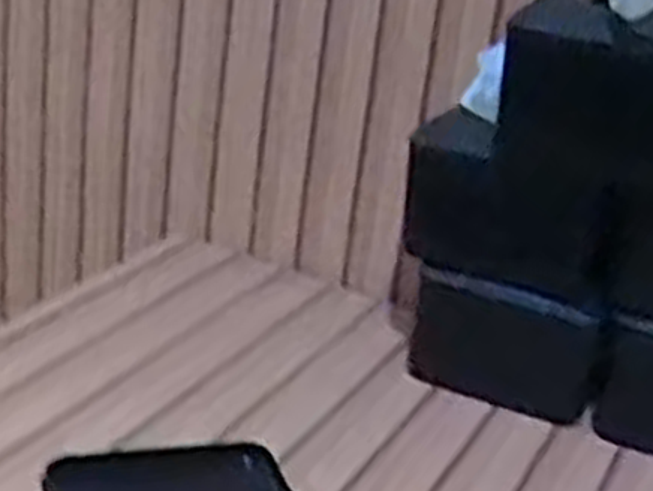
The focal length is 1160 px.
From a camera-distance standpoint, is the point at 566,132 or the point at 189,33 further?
the point at 189,33

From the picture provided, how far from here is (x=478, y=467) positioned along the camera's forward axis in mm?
714

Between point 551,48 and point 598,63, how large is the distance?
29 millimetres

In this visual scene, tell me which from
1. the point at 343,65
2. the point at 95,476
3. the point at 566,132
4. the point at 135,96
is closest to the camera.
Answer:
the point at 95,476

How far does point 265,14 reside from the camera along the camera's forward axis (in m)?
0.900

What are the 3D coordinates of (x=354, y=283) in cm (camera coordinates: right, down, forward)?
(2.2, 3.0, 89.8)

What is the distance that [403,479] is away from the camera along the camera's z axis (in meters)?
0.675

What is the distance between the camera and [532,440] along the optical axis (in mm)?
749

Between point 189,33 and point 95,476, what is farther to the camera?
point 189,33

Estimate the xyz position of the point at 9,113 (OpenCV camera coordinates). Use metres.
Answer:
(-0.278, -0.116, 1.029)

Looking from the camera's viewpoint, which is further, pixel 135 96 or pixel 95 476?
pixel 135 96

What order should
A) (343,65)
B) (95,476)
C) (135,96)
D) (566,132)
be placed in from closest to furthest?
1. (95,476)
2. (566,132)
3. (343,65)
4. (135,96)

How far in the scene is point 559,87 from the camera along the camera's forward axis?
67.1 centimetres

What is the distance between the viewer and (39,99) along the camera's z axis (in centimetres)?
100.8

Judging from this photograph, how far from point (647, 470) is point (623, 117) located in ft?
0.761

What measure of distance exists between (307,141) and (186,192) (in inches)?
4.69

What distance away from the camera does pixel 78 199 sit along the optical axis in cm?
101.8

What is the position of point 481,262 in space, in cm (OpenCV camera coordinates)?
(9.9, 1.1, 74.1)

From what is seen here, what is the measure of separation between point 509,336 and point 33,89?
19.52 inches

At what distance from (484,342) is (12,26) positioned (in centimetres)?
51.0

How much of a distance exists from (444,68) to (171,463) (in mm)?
363

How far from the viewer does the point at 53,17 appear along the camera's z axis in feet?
3.217

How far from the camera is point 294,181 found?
0.913 m
